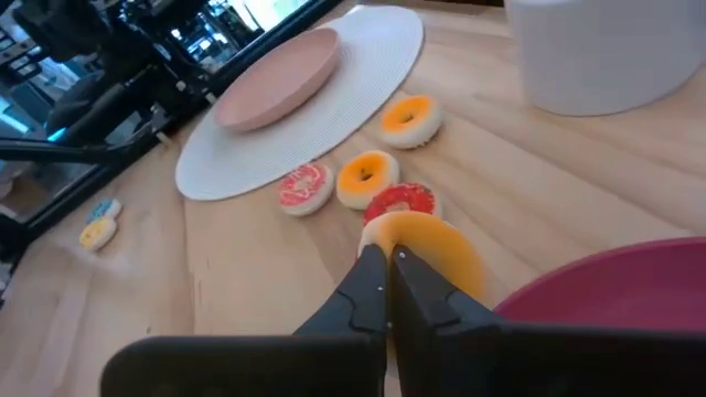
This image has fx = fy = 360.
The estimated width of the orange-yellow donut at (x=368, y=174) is 5 cm.
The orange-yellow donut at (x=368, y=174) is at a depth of 26 cm.
